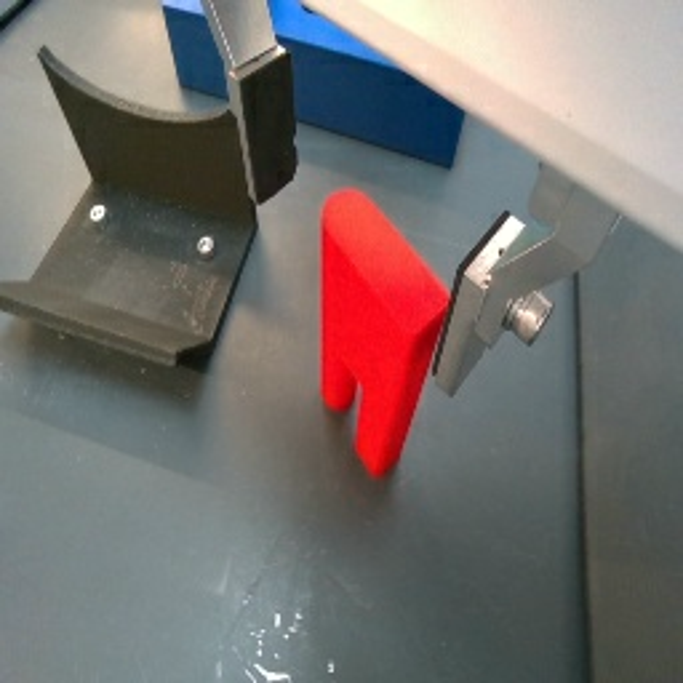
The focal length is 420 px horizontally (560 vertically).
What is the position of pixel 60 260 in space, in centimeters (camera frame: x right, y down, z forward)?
(-17.0, -3.8, 25.6)

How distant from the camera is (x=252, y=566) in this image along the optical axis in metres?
0.19

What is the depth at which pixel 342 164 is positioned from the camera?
308 millimetres

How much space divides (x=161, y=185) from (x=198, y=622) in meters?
0.20

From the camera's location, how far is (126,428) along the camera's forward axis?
0.722 feet

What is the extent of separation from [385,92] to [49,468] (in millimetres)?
266

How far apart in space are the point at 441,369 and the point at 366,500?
0.09 metres

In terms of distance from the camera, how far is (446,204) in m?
0.29

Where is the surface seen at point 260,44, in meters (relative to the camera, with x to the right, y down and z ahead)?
(-0.024, -0.072, 0.133)

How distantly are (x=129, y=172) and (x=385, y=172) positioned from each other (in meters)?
0.17

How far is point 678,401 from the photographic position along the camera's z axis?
190 mm

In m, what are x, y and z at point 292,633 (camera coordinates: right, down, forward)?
(-0.018, 0.097, 0.183)

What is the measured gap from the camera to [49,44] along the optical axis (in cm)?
36.1

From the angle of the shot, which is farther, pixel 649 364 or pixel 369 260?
pixel 649 364

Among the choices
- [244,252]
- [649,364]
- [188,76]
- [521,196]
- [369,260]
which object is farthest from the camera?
[188,76]

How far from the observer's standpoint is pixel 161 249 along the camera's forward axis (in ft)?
0.86

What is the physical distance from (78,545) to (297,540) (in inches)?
4.08

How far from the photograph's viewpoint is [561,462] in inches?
8.61

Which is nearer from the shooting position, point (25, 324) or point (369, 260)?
point (369, 260)

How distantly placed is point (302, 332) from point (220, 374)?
0.05 meters

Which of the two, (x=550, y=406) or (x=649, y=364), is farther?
(x=550, y=406)

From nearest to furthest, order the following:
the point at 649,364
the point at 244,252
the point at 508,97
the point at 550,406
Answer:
the point at 508,97, the point at 649,364, the point at 550,406, the point at 244,252

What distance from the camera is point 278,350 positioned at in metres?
0.24
